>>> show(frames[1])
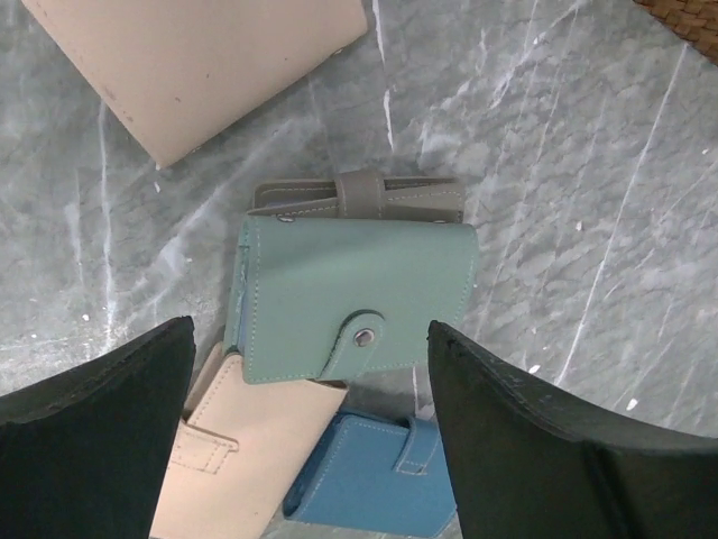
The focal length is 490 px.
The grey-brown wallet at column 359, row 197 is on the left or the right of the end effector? Right
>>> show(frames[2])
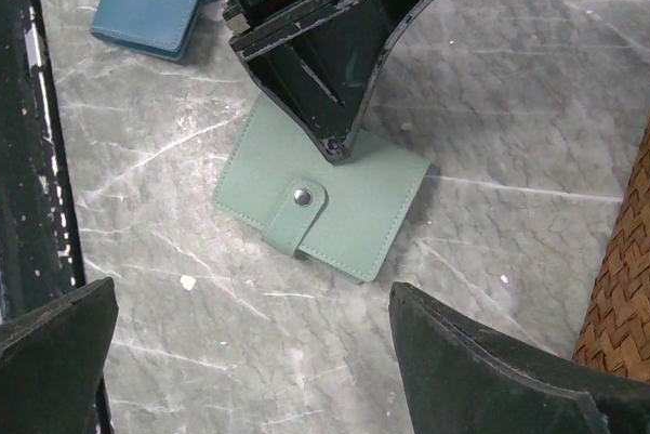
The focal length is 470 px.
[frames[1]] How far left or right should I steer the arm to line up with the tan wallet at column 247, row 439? 33 mm left
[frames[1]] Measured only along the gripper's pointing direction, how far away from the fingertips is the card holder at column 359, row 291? 45 mm
